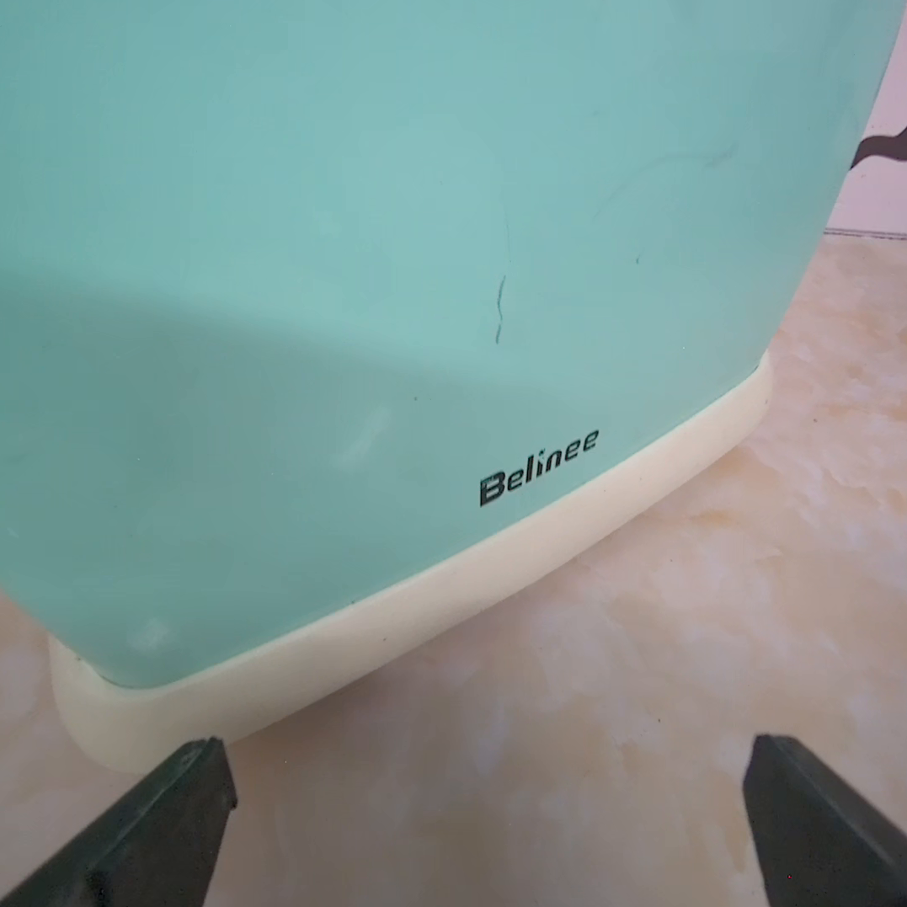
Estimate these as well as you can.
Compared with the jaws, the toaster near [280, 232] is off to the left.
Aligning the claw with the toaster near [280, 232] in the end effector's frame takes 3.1 centimeters to the left and 7.8 centimeters up.
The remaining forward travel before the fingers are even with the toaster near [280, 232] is 3.0 centimeters.
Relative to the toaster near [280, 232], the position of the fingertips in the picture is lower.
